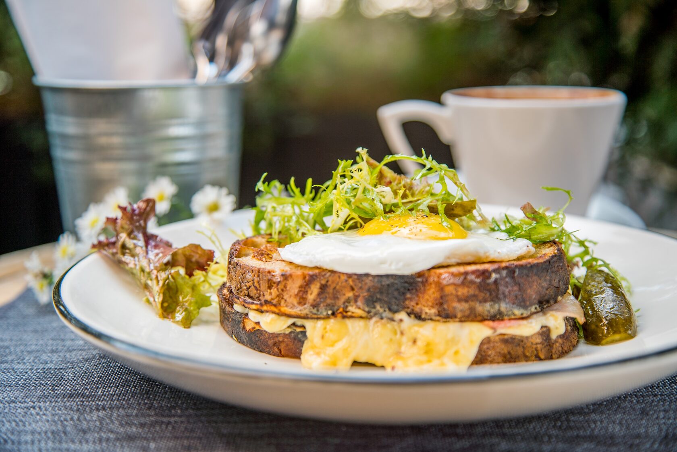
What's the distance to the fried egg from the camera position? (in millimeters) Approximately 334 millimeters.
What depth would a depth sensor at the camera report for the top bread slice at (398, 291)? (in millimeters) Approximately 329 millimeters.
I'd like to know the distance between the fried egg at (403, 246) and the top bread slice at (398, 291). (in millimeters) Approximately 17 millimeters.
